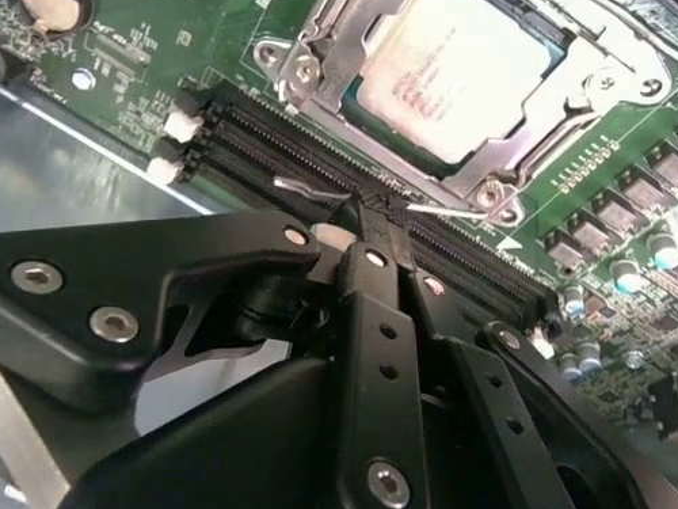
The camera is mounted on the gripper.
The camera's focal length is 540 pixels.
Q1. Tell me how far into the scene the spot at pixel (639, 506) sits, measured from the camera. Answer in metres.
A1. 0.085 m.

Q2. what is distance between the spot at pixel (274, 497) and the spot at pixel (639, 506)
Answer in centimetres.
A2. 6.0 cm.

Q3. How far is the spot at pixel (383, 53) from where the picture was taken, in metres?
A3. 0.149 m.

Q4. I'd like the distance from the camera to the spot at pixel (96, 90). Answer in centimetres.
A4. 18.6 cm.

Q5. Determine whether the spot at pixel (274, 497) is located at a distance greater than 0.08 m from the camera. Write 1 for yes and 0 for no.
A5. 0

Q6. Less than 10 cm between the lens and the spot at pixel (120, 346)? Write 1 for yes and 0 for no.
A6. 1

